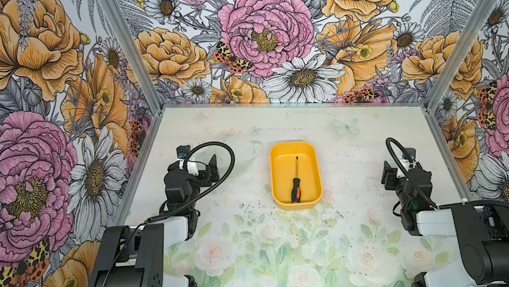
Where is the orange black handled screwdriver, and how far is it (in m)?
(296, 192), 0.939 m
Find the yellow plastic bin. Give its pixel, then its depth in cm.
(282, 158), 105.3 cm
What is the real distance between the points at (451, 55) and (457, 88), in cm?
12.8
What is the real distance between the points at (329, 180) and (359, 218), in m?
0.162
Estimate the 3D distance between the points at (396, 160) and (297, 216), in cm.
38.8
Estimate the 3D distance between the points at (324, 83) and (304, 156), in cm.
33.5
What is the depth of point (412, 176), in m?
0.739
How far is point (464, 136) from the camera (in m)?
1.065
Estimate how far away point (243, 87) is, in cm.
121.0
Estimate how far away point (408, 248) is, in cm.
85.9
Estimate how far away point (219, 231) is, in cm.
89.1
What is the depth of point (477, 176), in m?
0.996
